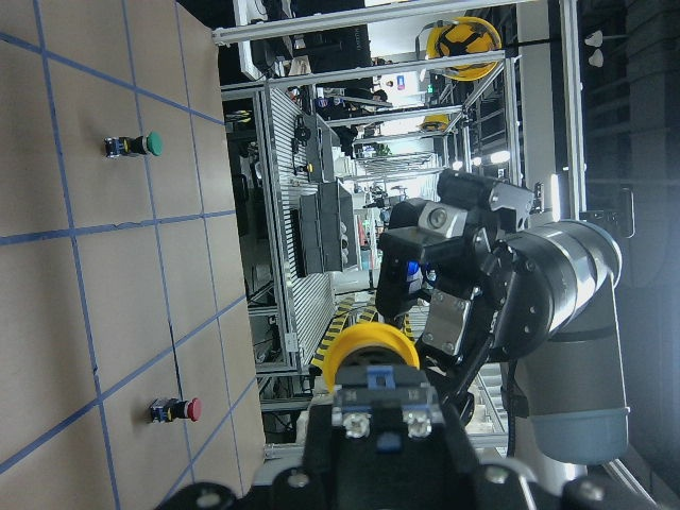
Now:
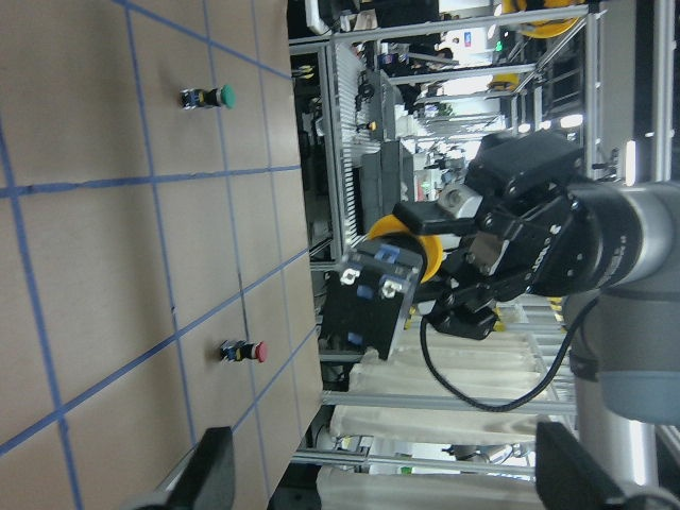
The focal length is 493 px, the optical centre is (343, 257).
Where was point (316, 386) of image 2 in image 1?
[258, 440]
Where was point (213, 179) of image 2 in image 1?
[140, 228]
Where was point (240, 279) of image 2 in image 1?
[171, 333]
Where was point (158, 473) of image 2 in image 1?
out of view
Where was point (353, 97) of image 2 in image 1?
[289, 140]
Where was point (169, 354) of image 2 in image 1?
[90, 421]
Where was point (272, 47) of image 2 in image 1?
[203, 93]
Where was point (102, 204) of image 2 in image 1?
[12, 262]
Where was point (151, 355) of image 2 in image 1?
[69, 423]
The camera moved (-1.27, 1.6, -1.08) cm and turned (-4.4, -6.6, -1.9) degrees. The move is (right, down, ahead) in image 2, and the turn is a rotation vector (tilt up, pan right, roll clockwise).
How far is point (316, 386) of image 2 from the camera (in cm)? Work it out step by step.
In image 1: (258, 440)
Lens distortion: small
Without the rotation = (258, 440) rotated by (4.4, 6.6, 1.9) degrees = (312, 394)
Disparity in y = 394 − 386 = 8 px, too small to triangulate
Depth ≈ 150.2 cm
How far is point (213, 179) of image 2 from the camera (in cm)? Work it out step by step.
In image 1: (140, 228)
Lens distortion: small
Without the rotation = (140, 228) rotated by (4.4, 6.6, 1.9) degrees = (204, 186)
Disparity in x = 204 − 213 = -9 px, too small to triangulate
Depth ≈ 89.3 cm
